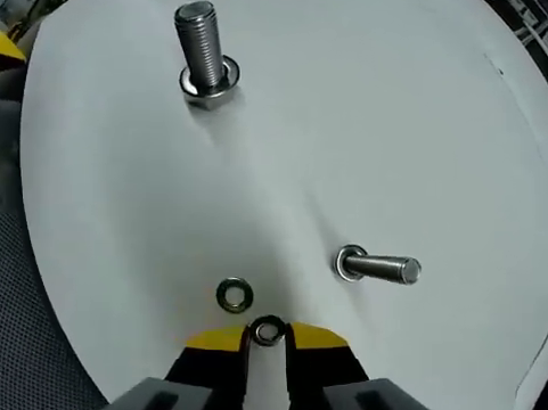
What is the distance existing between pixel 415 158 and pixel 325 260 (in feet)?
0.315

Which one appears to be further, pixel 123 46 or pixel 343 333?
pixel 123 46

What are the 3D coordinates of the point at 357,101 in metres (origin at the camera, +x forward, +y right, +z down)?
(0.148, 0.058, -0.071)

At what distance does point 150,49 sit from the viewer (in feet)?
0.478

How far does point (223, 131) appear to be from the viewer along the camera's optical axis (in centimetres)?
13.6

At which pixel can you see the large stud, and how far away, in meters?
[201, 57], 0.101 meters

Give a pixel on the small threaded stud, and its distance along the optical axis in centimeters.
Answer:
(378, 264), 8.8 centimeters

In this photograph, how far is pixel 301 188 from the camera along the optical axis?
0.134m

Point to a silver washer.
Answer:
[234, 294]

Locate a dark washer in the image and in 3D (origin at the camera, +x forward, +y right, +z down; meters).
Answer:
(268,330), at (0.117, -0.002, 0.068)

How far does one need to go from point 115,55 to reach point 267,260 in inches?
8.19

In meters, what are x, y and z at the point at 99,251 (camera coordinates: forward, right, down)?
(0.117, -0.106, 0.027)

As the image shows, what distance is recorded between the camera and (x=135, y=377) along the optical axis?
0.340 feet

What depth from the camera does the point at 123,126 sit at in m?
0.132

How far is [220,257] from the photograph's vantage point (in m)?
0.123

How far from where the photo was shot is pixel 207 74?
0.377 ft

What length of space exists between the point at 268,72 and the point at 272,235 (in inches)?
4.27

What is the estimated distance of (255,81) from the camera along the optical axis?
144 millimetres

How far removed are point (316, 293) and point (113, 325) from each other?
12.5 cm

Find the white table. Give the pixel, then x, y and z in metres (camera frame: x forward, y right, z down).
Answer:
(390, 97), at (0.153, 0.088, -0.081)

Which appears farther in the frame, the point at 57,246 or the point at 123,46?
the point at 123,46
